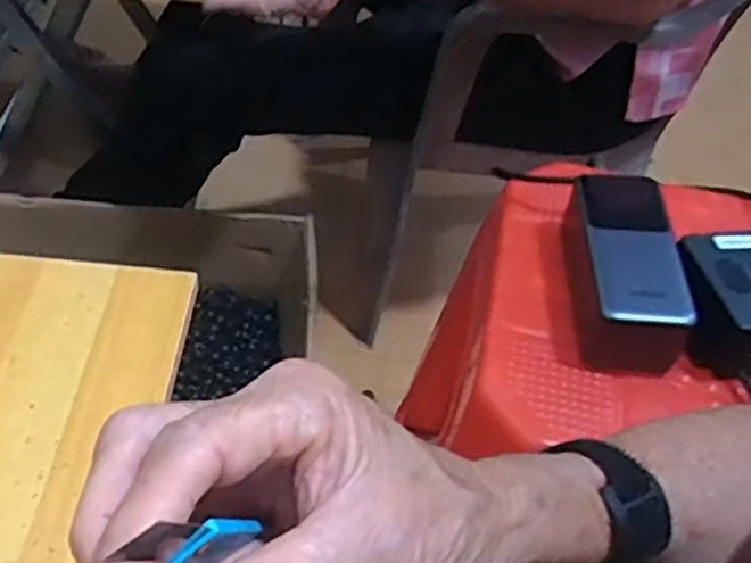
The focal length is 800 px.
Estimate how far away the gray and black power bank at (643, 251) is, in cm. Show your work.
Endpoints: (620, 175), (650, 325)
Actual size ≈ 9.5 cm
Size in pixels = √((650 − 620)² + (325 − 175)²) = 153 px
Distance = focal length × actual size / size in pixels = 800 × 9.5 / 153 = 49.7 cm
